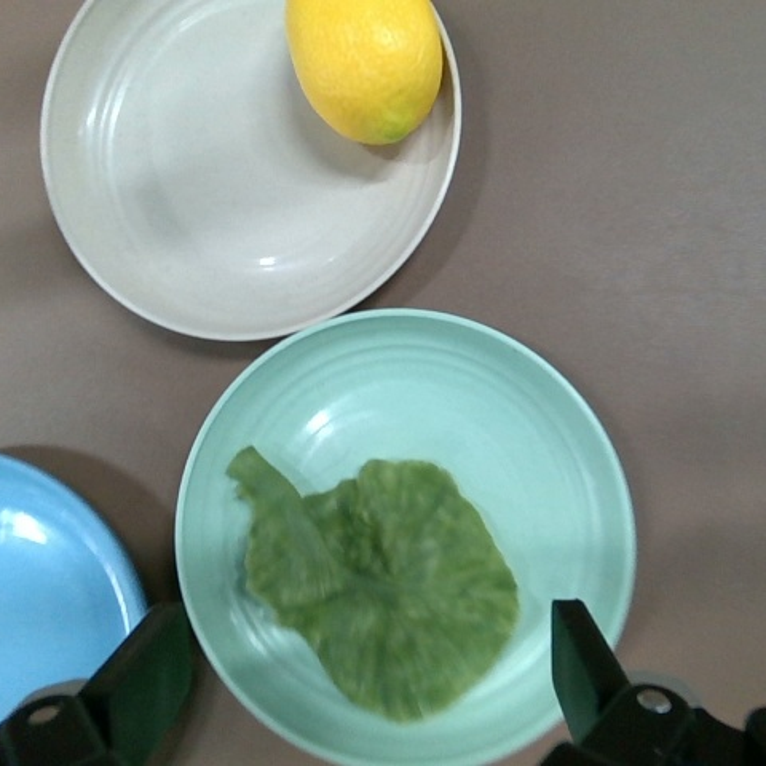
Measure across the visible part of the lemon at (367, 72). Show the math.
Real size: about 5.9 cm
Edges: (296, 72), (441, 72)
Size in the image = 441 - 296 = 145 px
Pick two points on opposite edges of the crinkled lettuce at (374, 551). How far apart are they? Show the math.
Real size: about 9.5 cm
Edges: (292, 627), (453, 480)
Size in the image = sqrt((453 - 292)^2 + (627 - 480)^2) = 218 px
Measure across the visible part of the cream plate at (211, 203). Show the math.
Real size: about 18.8 cm
Edges: (43, 169), (452, 169)
Size in the image = 452 - 43 = 409 px
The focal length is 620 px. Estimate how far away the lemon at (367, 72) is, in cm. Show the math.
Distance = focal length * real size / size in the image = 620 * 5.9 / 145 = 25.2 cm
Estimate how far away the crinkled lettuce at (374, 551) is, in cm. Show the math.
Distance = focal length * real size / size in the image = 620 * 9.5 / 218 = 27.0 cm
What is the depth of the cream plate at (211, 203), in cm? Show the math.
Distance = focal length * real size / size in the image = 620 * 18.8 / 409 = 28.5 cm
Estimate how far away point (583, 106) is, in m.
0.283
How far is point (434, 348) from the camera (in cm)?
26.9
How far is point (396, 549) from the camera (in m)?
0.268
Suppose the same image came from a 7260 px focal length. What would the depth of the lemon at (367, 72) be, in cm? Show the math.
Distance = focal length * real size / size in the image = 7260 * 5.9 / 145 = 295.4 cm
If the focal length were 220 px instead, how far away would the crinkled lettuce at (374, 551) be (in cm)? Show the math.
Distance = focal length * real size / size in the image = 220 * 9.5 / 218 = 9.6 cm
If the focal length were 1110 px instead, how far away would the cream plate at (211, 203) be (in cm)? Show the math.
Distance = focal length * real size / size in the image = 1110 * 18.8 / 409 = 51.0 cm
